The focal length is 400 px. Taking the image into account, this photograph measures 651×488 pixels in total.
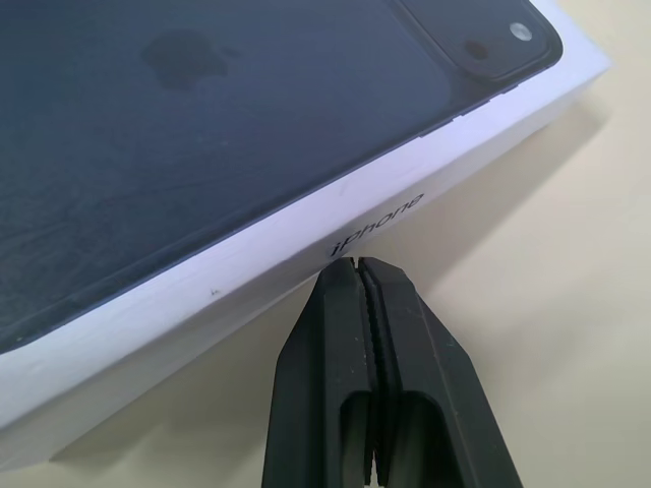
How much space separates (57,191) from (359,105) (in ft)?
0.208

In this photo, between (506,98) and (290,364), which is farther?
(506,98)

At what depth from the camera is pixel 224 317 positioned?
0.265ft

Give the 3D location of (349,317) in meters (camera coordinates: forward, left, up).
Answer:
(0.069, -0.005, -0.013)

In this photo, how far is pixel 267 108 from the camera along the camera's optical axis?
0.085 m

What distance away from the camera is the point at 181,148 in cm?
7.8

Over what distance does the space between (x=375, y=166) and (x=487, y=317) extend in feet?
0.215

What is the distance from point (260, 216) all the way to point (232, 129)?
20 mm

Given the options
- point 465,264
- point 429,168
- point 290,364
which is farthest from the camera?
point 465,264

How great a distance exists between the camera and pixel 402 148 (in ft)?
0.293

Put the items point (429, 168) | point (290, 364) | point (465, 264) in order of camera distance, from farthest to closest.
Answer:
point (465, 264) → point (429, 168) → point (290, 364)

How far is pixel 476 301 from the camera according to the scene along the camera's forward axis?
0.123 meters

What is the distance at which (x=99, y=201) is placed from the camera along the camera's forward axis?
72 mm

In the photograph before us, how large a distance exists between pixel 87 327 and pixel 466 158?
8.8 centimetres

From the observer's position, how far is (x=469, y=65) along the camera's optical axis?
10.6 cm

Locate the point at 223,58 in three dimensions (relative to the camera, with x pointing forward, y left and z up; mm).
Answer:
(88, 21, 41)

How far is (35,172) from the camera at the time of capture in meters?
0.072

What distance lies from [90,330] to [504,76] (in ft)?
0.372

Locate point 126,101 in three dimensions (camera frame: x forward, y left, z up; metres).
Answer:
(0.079, 0.039, 0.029)

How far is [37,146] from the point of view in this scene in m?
0.073

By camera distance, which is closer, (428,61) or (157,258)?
(157,258)

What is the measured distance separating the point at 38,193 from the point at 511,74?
0.378ft

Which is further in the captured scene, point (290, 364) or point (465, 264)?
point (465, 264)
